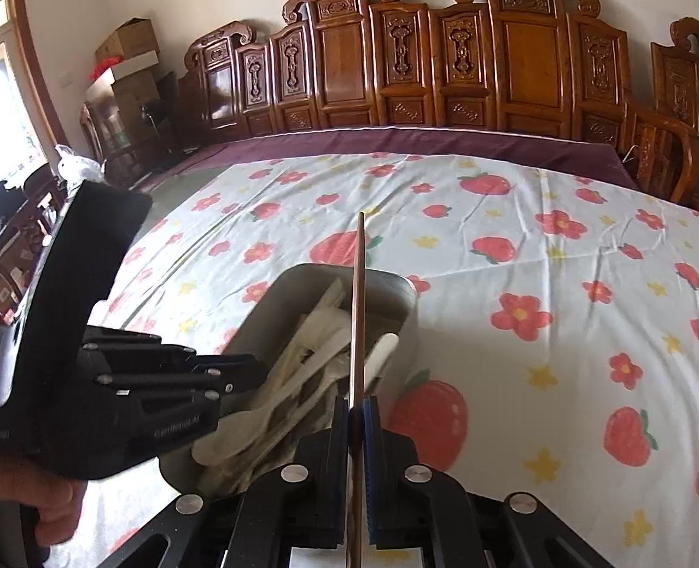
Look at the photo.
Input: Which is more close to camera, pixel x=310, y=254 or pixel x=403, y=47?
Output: pixel x=310, y=254
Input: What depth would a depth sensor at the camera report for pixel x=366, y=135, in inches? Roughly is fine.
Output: 43
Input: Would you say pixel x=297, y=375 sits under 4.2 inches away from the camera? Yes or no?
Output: No
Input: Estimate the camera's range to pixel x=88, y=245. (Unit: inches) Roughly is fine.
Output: 3
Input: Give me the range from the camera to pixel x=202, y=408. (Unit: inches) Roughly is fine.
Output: 5
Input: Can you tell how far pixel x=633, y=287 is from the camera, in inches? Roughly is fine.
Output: 10
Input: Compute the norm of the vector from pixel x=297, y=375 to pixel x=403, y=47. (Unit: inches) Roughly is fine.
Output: 48
